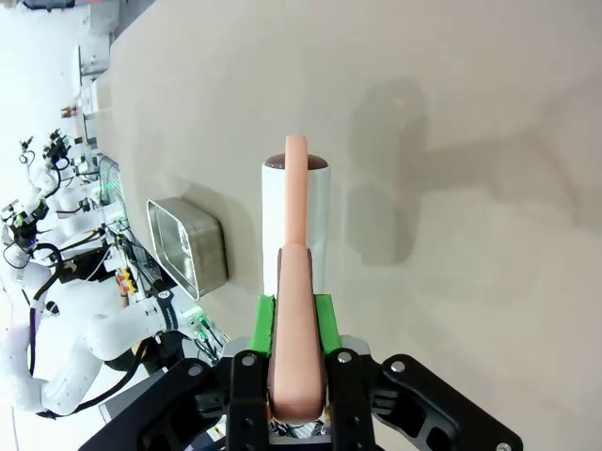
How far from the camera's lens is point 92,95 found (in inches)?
67.35

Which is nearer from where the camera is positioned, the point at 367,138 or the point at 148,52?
the point at 367,138

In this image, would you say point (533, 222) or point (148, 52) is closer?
point (533, 222)

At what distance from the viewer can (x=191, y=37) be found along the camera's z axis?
1.321 ft

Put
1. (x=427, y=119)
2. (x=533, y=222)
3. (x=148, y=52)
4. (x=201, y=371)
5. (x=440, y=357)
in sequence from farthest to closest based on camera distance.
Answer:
(x=148, y=52) > (x=440, y=357) > (x=427, y=119) > (x=533, y=222) > (x=201, y=371)

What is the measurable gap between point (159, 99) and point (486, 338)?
1.956ft

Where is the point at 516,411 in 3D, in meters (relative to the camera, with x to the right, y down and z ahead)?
(0.162, 0.135, 0.196)

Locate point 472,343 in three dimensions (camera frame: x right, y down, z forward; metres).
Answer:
(0.124, 0.081, 0.219)

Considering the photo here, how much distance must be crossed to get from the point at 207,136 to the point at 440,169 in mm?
325

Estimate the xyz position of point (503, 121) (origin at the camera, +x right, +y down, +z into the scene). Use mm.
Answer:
(116, -63, 165)

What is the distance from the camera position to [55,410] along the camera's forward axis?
687 millimetres

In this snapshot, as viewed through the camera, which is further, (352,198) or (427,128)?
(352,198)

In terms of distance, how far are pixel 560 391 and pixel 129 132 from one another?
91.4 centimetres

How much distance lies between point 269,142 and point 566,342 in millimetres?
310

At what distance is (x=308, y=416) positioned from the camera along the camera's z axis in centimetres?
9.5

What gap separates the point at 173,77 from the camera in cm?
47.5

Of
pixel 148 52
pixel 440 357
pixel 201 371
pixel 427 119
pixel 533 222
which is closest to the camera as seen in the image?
pixel 201 371

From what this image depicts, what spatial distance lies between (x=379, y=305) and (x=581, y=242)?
17.4 cm

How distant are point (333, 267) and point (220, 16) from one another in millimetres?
314

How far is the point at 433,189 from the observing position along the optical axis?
0.708ft

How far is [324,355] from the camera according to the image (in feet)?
0.37

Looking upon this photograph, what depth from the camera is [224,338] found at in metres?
1.00

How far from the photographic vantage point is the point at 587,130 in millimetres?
128
